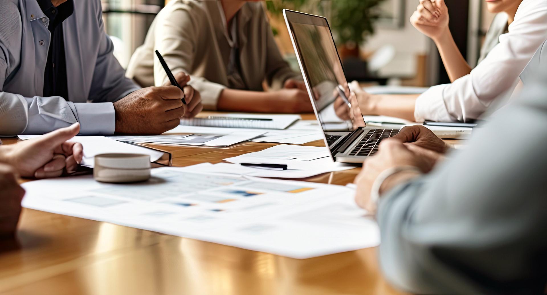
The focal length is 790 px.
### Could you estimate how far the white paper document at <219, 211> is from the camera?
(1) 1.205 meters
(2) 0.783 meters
2

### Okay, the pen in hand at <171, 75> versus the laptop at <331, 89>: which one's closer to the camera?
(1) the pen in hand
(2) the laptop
2

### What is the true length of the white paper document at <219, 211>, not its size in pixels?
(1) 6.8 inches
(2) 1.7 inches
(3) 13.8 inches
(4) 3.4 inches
3

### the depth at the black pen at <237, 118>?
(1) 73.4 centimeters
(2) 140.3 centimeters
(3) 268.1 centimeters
2

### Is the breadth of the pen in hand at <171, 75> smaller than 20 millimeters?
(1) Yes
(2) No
1

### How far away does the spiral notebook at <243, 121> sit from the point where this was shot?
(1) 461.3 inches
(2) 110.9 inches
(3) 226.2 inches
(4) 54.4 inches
4

